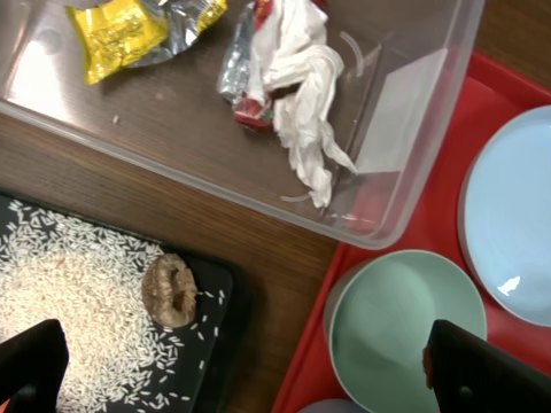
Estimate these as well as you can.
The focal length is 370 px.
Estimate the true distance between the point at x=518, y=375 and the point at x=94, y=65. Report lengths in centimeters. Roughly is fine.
28 cm

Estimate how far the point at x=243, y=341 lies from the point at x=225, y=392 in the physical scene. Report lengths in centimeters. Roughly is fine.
4 cm

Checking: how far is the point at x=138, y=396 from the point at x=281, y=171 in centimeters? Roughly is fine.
20 cm

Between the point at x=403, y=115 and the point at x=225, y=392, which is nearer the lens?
the point at x=403, y=115

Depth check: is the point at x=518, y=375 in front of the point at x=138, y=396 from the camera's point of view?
yes

